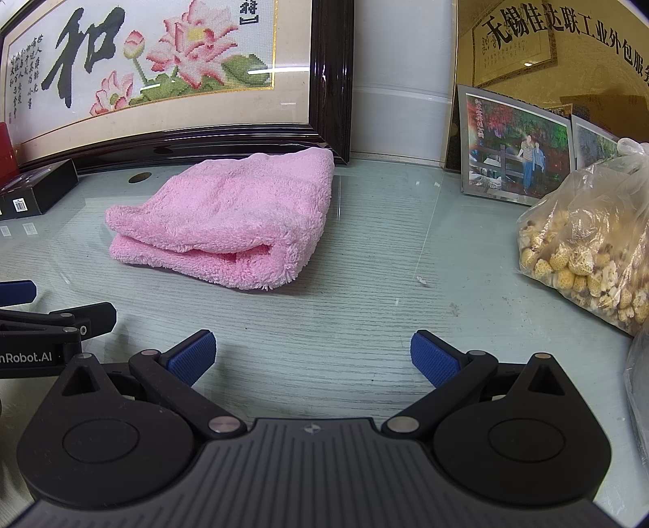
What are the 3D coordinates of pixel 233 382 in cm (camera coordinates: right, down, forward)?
(-4.1, 5.9, 14.0)

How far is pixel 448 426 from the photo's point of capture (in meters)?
0.052

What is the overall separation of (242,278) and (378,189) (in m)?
0.185

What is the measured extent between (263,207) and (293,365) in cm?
11.1

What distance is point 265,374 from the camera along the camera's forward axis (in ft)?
0.475

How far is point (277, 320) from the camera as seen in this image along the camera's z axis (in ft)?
0.566

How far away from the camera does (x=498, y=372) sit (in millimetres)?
77

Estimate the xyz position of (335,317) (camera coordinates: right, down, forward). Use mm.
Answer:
(12, 30, 175)

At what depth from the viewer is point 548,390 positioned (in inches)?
2.51

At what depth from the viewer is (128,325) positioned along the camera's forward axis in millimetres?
165

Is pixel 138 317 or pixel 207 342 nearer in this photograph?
pixel 207 342

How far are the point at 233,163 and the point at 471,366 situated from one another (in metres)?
0.272

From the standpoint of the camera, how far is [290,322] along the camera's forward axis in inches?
6.74

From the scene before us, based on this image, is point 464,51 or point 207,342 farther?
point 464,51

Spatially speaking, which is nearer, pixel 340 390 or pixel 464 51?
pixel 340 390

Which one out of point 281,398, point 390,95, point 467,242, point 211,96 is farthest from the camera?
point 390,95

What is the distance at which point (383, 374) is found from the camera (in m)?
0.144

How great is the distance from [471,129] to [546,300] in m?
0.215

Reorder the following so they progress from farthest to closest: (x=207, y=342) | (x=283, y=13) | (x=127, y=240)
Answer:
(x=283, y=13) > (x=127, y=240) > (x=207, y=342)

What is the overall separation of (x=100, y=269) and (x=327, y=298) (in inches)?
7.41

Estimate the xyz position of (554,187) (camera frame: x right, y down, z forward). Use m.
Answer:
(0.302, -0.100, 0.283)

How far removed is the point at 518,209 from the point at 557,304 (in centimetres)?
15.2

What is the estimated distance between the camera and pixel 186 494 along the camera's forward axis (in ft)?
0.114
